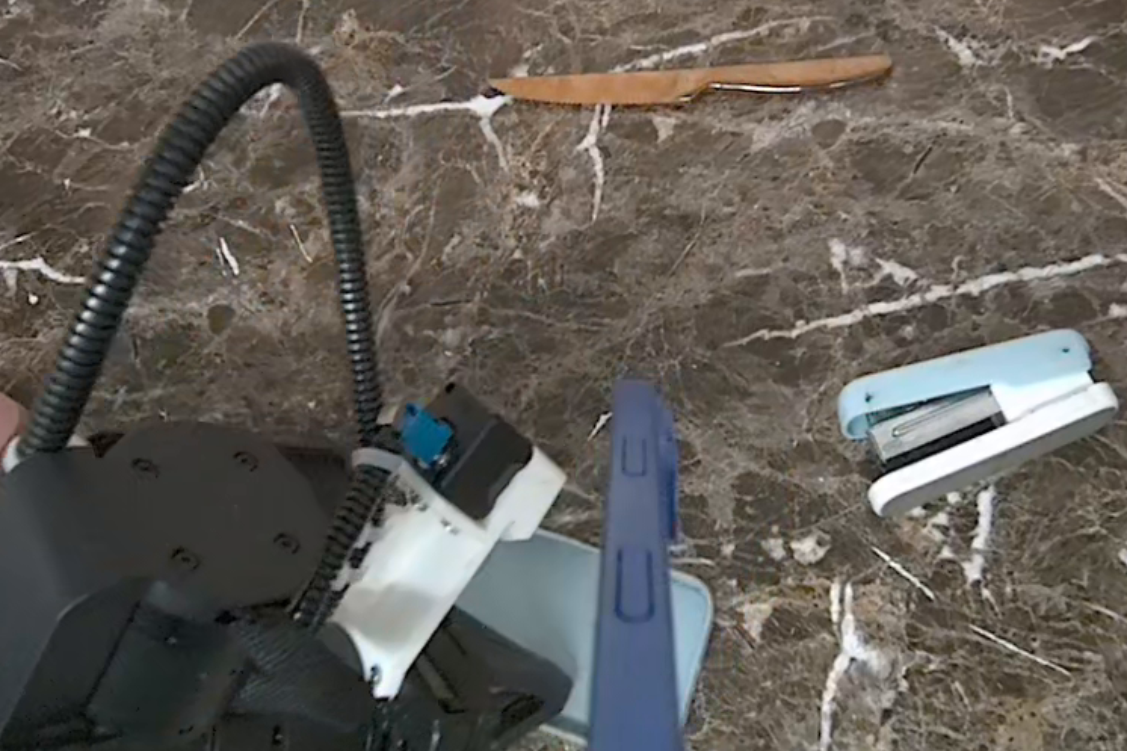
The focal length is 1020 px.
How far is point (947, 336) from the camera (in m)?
0.456
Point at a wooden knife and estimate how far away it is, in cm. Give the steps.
Position in the image: (694, 83)
Edge pixels: (505, 96), (890, 73)
Apparent size = sqrt((890 - 505)^2 + (96 - 73)^2) = 386 px
Physical size ≈ 20.4 cm
Distance = focal length * physical size / apparent size = 1020 * 20.4 / 386 = 53.9 cm
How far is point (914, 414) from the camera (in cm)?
42.1
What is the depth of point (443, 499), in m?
0.326
